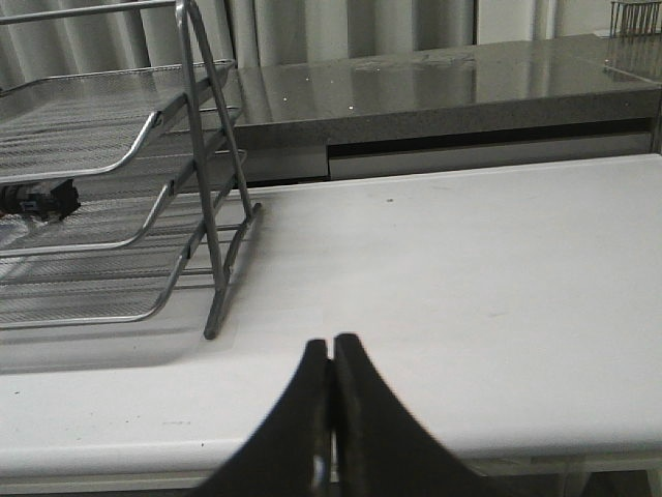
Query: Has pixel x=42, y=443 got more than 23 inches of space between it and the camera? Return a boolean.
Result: False
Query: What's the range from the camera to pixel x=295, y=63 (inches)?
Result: Close to 51.3 inches.
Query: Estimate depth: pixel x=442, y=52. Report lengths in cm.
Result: Estimated at 117.3 centimeters.
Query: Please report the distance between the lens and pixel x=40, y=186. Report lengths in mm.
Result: Approximately 444 millimeters.
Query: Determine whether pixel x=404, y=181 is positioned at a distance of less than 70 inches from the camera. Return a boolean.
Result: True
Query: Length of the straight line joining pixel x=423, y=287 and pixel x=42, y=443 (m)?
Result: It's about 0.329 meters.
